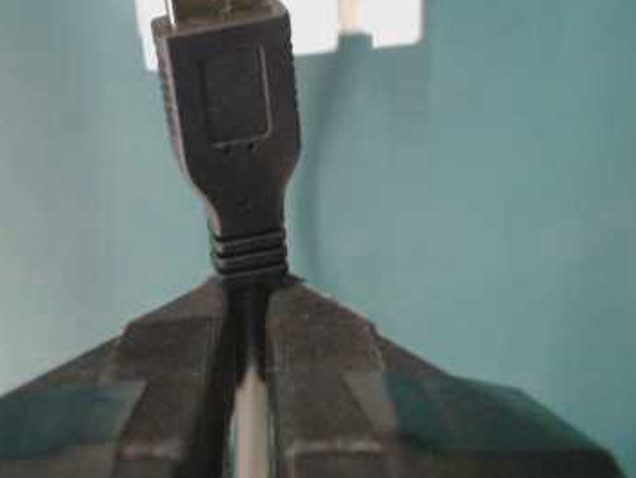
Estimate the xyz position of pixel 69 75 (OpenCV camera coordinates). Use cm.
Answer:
(-5.7, -3.8, 27.0)

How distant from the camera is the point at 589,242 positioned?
0.325 metres

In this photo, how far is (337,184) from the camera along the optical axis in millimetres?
297

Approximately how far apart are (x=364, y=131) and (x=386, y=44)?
0.024 metres

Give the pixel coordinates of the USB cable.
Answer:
(224,91)

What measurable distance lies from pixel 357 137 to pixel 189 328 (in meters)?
0.173

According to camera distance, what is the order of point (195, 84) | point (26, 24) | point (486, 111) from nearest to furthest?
1. point (195, 84)
2. point (26, 24)
3. point (486, 111)

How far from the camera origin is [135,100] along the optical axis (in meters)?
0.276

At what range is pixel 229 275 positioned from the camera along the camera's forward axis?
0.156 metres

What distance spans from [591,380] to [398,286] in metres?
0.073

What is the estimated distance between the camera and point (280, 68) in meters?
0.150

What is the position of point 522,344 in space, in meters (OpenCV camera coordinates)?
(0.058, 0.030, 0.336)

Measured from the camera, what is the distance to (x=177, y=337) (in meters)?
0.120

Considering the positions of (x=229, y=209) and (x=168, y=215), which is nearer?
(x=229, y=209)

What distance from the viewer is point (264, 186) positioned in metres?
0.154

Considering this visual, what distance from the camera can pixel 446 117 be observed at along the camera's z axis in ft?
0.973

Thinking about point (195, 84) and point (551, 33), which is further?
point (551, 33)

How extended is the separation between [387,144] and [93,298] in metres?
0.084
